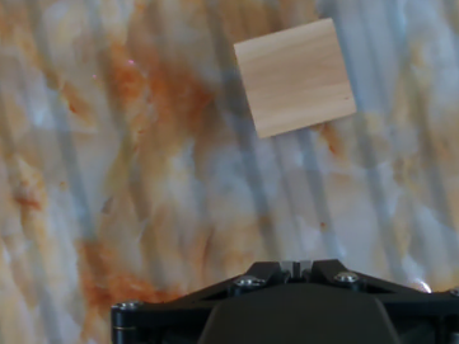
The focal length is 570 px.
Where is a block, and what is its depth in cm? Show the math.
Position in the image: (291, 60)
Edge pixels: (245, 92), (343, 65)
Size in pixels = sqrt((343 - 245)^2 + (92 - 65)^2) = 102 px
Actual size ≈ 6.0 cm
Depth = focal length * actual size / size in pixels = 570 * 6.0 / 102 = 33.5 cm
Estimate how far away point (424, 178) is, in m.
0.393
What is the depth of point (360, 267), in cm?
39.4
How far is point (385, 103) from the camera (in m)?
0.394
